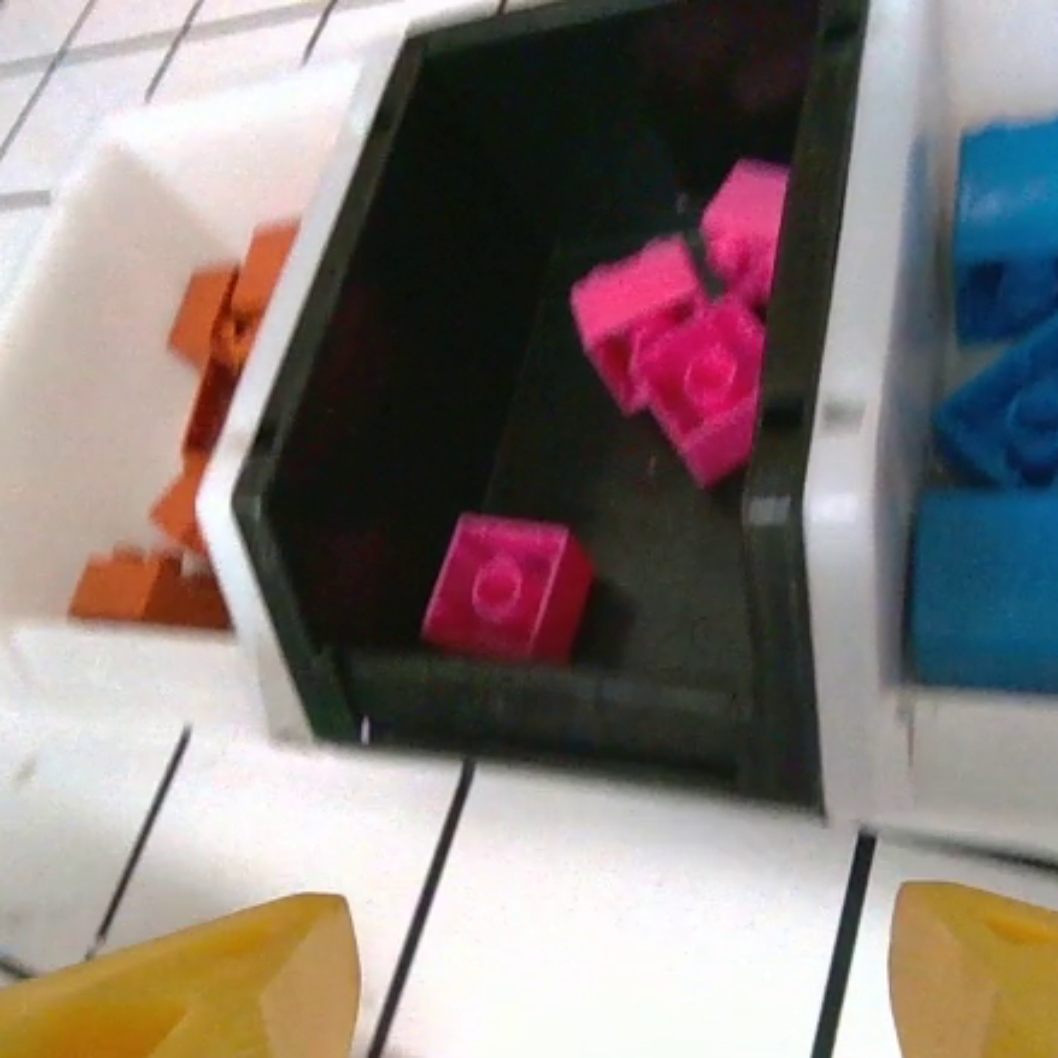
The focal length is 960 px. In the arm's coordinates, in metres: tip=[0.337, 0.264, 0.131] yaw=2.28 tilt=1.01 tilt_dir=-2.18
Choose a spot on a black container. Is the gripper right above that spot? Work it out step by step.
Black container: pixel (545, 138)
Spot straight below the gripper: (838, 1018)
Offset right in the image ≈ -0.038 m
Offset up in the image ≈ 0.211 m
Image right, in the arm's axes = (cos(yaw), sin(yaw)) = (cos(2.28), sin(2.28)) = (-0.651, 0.759)
Image up, in the arm's axes = (-sin(yaw), cos(yaw)) = (-0.759, -0.651)
Move = offset right × image right + offset up × image up = -0.038 × (-0.651, 0.759) + 0.211 × (-0.759, -0.651) = (-0.135, -0.166) m
Goal = tip + move = (0.337, 0.264) + (-0.135, -0.166) = (0.202, 0.098) m
Distance to move = √((-0.135)² + (-0.166)²) = 0.214 m
Lined up (within 0.02 m)? 0.214 ≥ 0.02, so no
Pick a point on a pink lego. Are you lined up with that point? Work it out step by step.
Pink lego: pixel (514, 579)
Spot straight below the gripper: (838, 1018)
Offset right in the image ≈ -0.061 m
Offset up in the image ≈ 0.098 m
Image right, in the arm's axes = (cos(yaw), sin(yaw)) = (cos(2.28), sin(2.28)) = (-0.651, 0.759)
Image up, in the arm's axes = (-sin(yaw), cos(yaw)) = (-0.759, -0.651)
Move = offset right × image right + offset up × image up = -0.061 × (-0.651, 0.759) + 0.098 × (-0.759, -0.651) = (-0.035, -0.110) m
Goal = tip + move = (0.337, 0.264) + (-0.035, -0.110) = (0.302, 0.154) m
Distance to move = √((-0.035)² + (-0.110)²) = 0.115 m
Lined up (within 0.02 m)? 0.115 ≥ 0.02, so no
